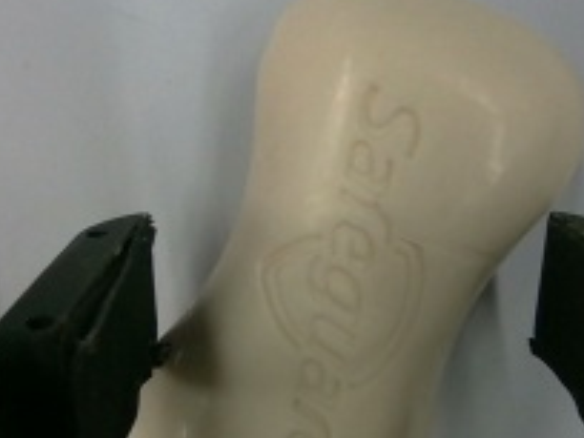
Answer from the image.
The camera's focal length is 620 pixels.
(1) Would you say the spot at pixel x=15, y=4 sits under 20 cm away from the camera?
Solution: Yes.
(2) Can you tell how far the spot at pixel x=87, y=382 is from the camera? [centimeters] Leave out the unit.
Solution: 6.9
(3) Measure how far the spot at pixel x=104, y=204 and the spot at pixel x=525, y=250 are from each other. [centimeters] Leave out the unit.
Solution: 8.4
